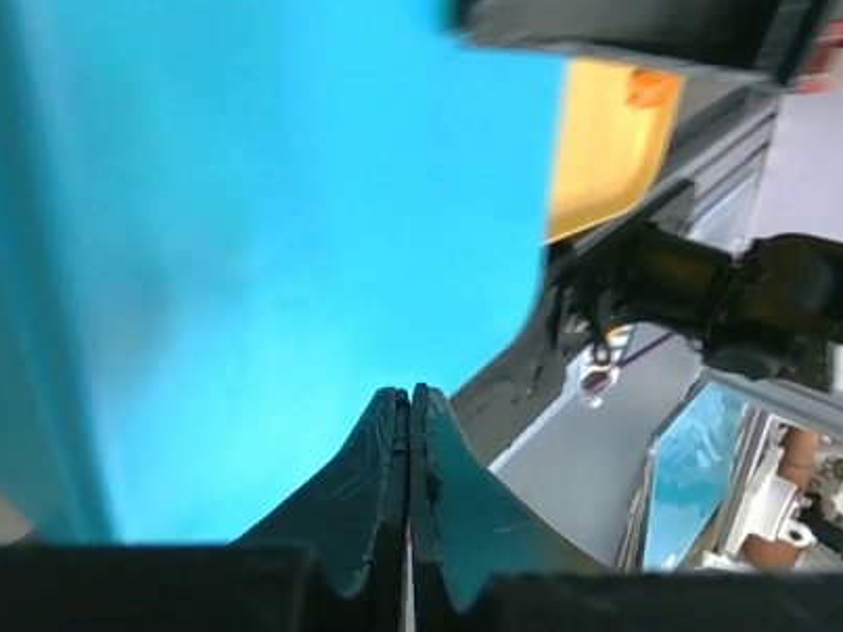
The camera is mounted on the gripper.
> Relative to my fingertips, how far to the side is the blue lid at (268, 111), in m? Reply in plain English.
Centering the tool tip on the blue lid at (268, 111) calls for a sideways translation of 0.028 meters left.
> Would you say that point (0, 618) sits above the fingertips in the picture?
No.
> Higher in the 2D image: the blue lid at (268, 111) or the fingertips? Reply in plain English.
In the 2D image, the blue lid at (268, 111) appears higher than the fingertips.
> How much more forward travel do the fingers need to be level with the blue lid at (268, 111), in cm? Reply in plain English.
Measured along the approach axis, the fingertips are short of the blue lid at (268, 111) by 4.9 centimeters.
